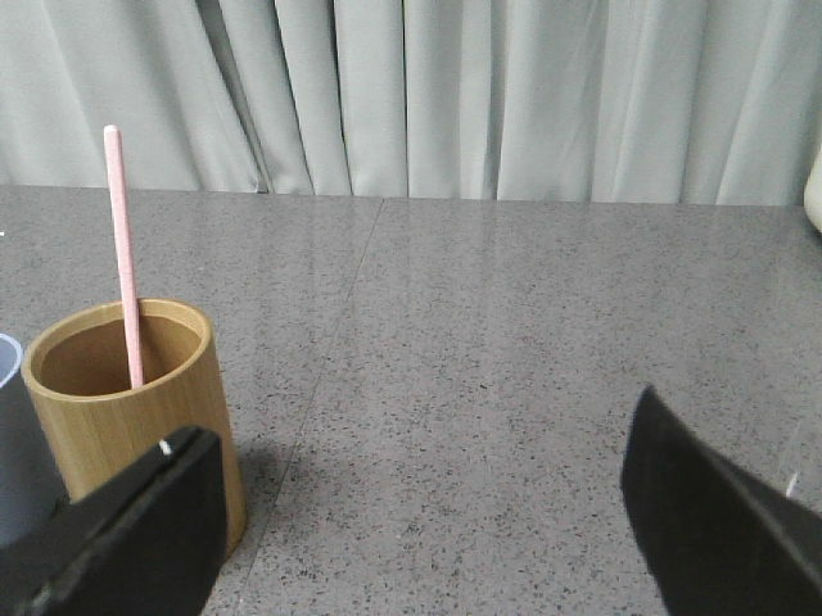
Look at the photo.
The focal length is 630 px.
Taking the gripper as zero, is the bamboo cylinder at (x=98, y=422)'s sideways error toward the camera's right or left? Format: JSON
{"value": "left"}
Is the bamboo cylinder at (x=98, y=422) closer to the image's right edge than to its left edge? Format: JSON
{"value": "no"}
